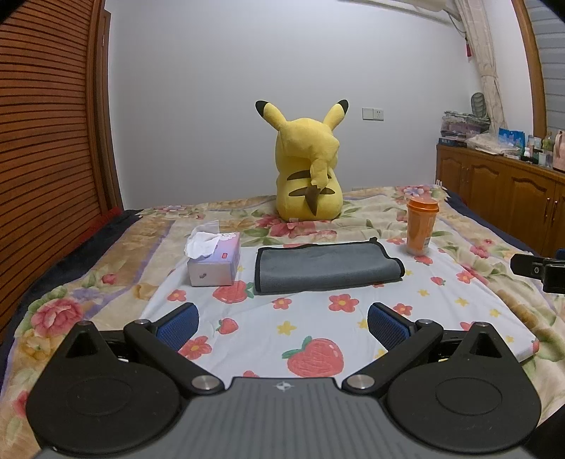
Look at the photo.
At which pixel can you see a tissue box, and how far away, in centimetres?
column 214, row 263, 48 cm
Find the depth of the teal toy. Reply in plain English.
No teal toy in view, so I can't say.
How far away from the viewer does the spot at column 300, row 43 sit? Reply in plain English.
From the lens, the spot at column 300, row 43 is about 140 cm away.
Give a pixel on a yellow plush toy, and its distance along the optical axis in centimetres.
column 307, row 177, 82 cm
Give a pixel on the white fruit-print cloth, and its distance along the optical axis in centimetres.
column 318, row 328, 38 cm
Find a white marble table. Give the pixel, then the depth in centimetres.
I can't tell, because I don't see any white marble table.
